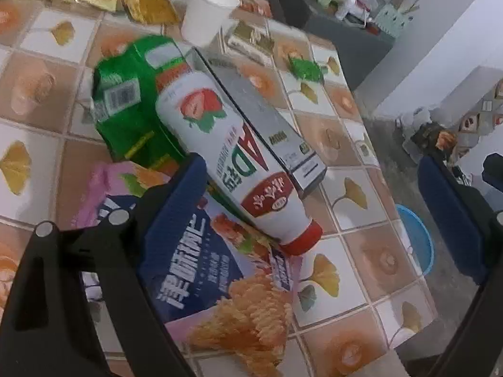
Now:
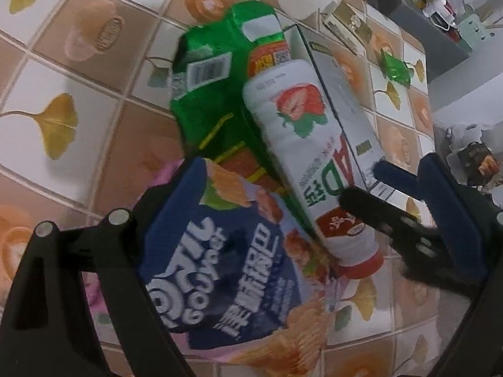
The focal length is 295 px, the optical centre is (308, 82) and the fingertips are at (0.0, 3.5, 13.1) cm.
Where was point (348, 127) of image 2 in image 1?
[257, 121]
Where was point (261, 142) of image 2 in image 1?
[179, 147]
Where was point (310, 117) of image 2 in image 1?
[210, 114]
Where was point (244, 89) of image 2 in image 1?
[156, 107]
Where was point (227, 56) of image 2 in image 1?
[135, 81]
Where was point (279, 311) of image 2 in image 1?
[218, 281]
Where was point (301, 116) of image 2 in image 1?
[202, 115]
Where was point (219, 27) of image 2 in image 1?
[124, 58]
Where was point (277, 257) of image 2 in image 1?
[207, 235]
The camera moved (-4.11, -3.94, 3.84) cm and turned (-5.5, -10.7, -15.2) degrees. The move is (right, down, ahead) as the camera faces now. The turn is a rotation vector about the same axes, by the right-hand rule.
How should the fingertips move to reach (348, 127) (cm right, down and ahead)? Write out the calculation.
In image 1: (257, 121)
Lens distortion: small
Corrected for the turn = (257, 121) rotated by (5.5, 10.7, 15.2) degrees = (308, 85)
Disparity in y = 85 - 127 = -42 px
Pixels from centre = 85 - 82 = 3 px
Depth = (focal length * move down - pixels from centre * move ahead) / disparity = (295 * (-3.94) - 3 * 3.84) / (-42) = (-1162.3 - 11.52) / (-42) = -1173.82 / (-42) = 27.9 cm
Right of the camera = (x - centre x) * depth / focal length = (348 - 308) * 27.9 / 295 = 3.8 cm
Down from the camera = (y - centre y) * depth / focal length = (127 - 82) * 27.9 / 295 = 4.3 cm
From the fingertips = (right, down, depth) - fingertips = (3.8, 4.3, 27.9) - (0.0, 3.5, 13.1) = (3.8, 0.8, 14.8) cm
Would the fingertips close on that exact spot? no
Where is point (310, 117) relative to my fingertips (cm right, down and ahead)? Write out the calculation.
In image 1: (210, 114)
Lens distortion: small
Corrected for the turn = (210, 114) rotated by (5.5, 10.7, 15.2) degrees = (267, 67)
Disparity in y = 67 - 117 = -50 px
Pixels from centre = 67 - 82 = -15 px
Depth = (focal length * move down - pixels from centre * move ahead) / disparity = (295 * (-3.94) - (-15) * 3.84) / (-50) = (-1162.3 - (-57.6)) / (-50) = -1104.7 / (-50) = 22.1 cm
Right of the camera = (x - centre x) * depth / focal length = (310 - 308) * 22.1 / 295 = 0.1 cm
Down from the camera = (y - centre y) * depth / focal length = (117 - 82) * 22.1 / 295 = 2.6 cm
From the fingertips = (right, down, depth) - fingertips = (0.1, 2.6, 22.1) - (0.0, 3.5, 13.1) = (0.1, -0.9, 9.0) cm
Would the fingertips close on that exact spot? no
